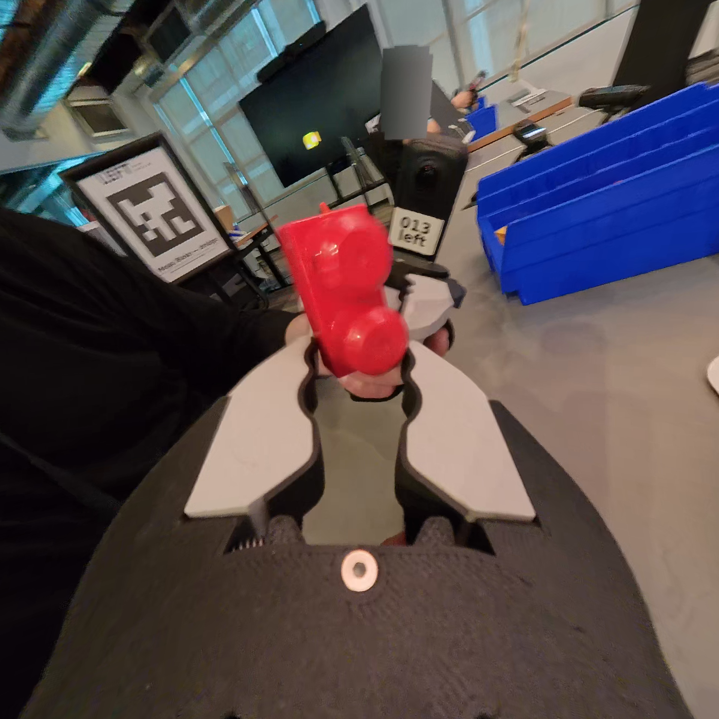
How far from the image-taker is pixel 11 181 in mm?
3480

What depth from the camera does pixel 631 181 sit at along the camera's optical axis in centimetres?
24.4

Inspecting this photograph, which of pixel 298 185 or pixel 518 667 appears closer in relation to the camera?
pixel 518 667

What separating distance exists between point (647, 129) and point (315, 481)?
1.846 feet

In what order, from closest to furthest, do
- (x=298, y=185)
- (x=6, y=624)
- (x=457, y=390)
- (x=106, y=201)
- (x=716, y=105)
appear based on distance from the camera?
(x=457, y=390), (x=6, y=624), (x=716, y=105), (x=106, y=201), (x=298, y=185)

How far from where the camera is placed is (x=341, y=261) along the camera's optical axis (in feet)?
0.33

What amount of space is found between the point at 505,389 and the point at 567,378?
4.8cm

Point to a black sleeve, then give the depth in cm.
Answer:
[117, 330], 32.4 cm

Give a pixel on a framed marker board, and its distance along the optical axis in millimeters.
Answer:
[155, 210], 756 millimeters

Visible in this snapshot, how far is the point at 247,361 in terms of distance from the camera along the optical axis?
1.399ft

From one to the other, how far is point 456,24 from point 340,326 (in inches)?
210.96

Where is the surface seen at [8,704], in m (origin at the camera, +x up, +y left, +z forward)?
(-0.236, 0.240, 0.206)

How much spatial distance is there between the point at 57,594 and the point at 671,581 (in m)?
0.40

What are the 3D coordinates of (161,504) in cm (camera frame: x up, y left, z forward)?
(-3.1, 4.2, 6.3)

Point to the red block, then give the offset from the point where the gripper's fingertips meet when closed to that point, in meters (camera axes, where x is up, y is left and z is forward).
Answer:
(346, 296), offset (0.016, 0.005, -0.035)

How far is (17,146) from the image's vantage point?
3.16 m

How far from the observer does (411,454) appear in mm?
75

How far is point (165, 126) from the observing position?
456.4 cm

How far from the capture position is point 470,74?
3.81 m

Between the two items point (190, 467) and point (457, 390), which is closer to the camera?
point (190, 467)
